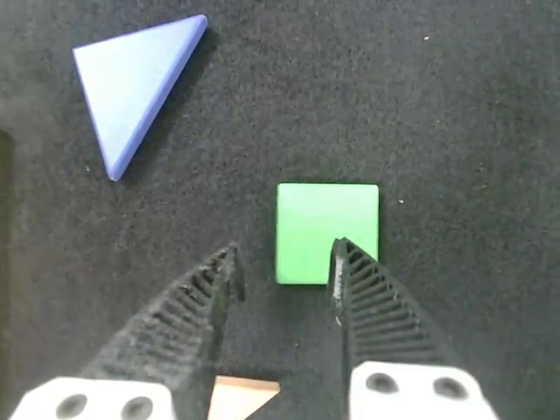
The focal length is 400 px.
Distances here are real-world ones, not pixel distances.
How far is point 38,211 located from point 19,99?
0.140 ft

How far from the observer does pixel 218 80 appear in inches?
5.89

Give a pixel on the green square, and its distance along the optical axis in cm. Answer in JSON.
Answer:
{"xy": [327, 228], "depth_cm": 14.0}

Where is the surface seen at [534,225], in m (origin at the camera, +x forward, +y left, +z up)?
(0.148, -0.096, -0.008)

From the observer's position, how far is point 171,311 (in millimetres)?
94

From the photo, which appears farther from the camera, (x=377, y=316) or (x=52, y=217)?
(x=52, y=217)

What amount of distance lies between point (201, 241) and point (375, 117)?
0.080m

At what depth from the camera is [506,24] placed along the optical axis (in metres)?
0.151

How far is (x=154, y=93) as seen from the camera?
0.141m

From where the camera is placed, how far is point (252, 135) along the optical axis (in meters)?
0.149

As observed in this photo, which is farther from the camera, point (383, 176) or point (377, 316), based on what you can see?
point (383, 176)

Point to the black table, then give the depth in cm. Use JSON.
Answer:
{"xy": [455, 87], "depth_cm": 15.0}

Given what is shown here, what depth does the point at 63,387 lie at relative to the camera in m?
0.073

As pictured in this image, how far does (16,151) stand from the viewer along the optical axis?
5.81 inches

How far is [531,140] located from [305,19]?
3.78 inches

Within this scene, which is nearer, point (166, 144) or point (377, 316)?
point (377, 316)

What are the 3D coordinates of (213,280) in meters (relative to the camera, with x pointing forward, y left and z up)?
(0.105, 0.016, -0.020)

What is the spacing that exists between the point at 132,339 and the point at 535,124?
155 millimetres

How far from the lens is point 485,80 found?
0.493ft

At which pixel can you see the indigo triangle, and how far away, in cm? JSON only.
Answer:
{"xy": [131, 80], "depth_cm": 14.1}
